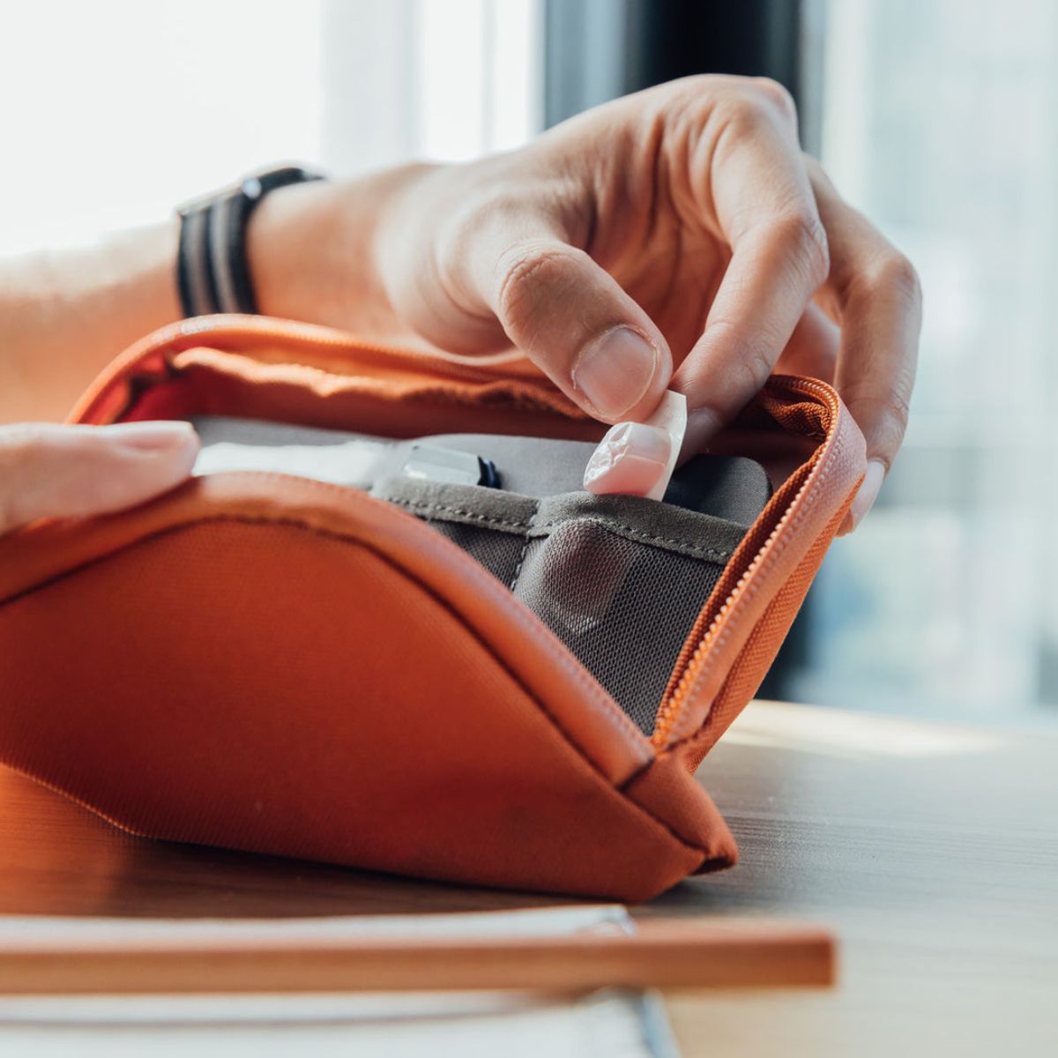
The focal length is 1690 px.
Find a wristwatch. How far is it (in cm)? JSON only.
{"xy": [224, 242], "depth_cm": 36.4}
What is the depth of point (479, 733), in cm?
18.6
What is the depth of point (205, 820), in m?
0.201
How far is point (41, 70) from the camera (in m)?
0.485
